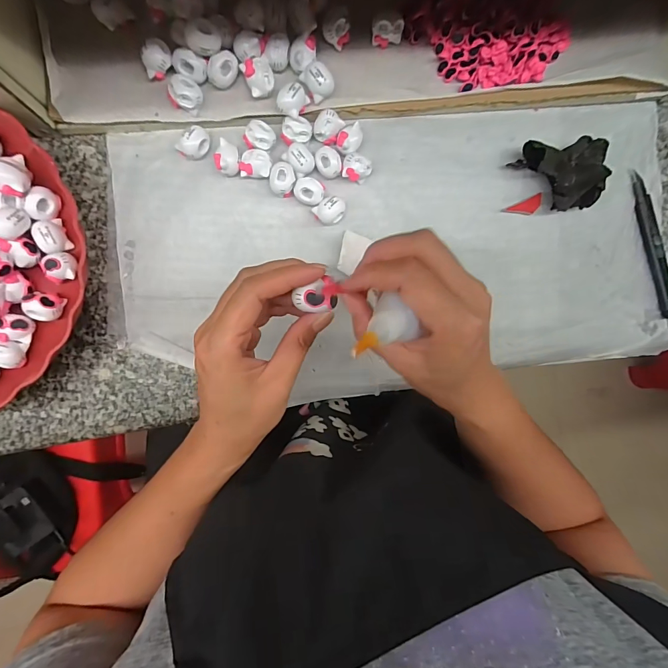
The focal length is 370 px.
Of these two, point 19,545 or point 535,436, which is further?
point 19,545

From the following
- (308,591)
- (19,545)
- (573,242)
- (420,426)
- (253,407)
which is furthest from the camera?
(19,545)

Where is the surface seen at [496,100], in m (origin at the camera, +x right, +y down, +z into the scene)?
(0.145, -0.208, 0.332)

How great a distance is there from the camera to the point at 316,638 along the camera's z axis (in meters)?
0.158

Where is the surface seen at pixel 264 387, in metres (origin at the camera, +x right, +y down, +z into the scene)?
(-0.038, 0.029, 0.203)

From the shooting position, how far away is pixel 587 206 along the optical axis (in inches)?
13.75

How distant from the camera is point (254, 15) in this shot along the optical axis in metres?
0.279

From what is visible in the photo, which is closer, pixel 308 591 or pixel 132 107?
pixel 308 591

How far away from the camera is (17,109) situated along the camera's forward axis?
0.256m

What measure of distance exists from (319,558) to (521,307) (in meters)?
0.290

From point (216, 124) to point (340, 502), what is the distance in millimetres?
299

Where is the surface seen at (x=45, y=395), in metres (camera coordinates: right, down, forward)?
(-0.240, 0.051, 0.310)

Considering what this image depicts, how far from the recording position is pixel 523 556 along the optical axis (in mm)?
196

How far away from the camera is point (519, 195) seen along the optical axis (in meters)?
0.352

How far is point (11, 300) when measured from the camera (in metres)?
0.284

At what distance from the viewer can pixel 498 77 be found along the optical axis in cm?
32.3

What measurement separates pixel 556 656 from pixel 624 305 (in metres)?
0.326

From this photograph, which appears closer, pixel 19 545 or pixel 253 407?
pixel 253 407

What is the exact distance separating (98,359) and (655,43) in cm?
56.8

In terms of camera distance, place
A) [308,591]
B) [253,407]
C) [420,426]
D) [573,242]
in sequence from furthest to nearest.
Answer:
1. [573,242]
2. [420,426]
3. [253,407]
4. [308,591]

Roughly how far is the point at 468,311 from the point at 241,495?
0.167 m

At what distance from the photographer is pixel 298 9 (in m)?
0.291

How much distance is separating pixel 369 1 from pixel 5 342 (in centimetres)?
39.1
